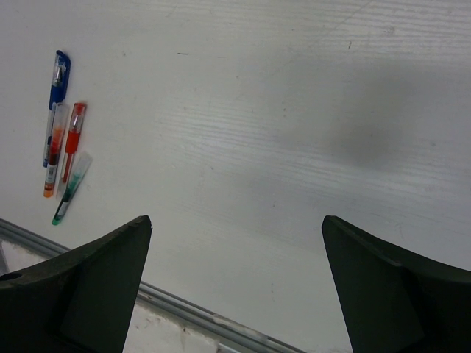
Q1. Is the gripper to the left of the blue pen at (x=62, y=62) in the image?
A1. Nope.

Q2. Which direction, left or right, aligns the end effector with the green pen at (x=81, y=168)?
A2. The green pen at (x=81, y=168)? left.

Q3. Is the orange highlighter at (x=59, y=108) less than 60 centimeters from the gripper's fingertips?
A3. Yep.

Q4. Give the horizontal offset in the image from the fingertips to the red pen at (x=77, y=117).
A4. From here, 16.6 centimeters left.

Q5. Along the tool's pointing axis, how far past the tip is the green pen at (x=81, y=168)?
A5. Around 15.1 centimeters forward.

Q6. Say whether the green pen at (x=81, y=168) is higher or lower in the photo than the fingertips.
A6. In the photo, the green pen at (x=81, y=168) appears higher than the fingertips.

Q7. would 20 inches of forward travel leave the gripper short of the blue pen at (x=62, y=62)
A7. Nope.

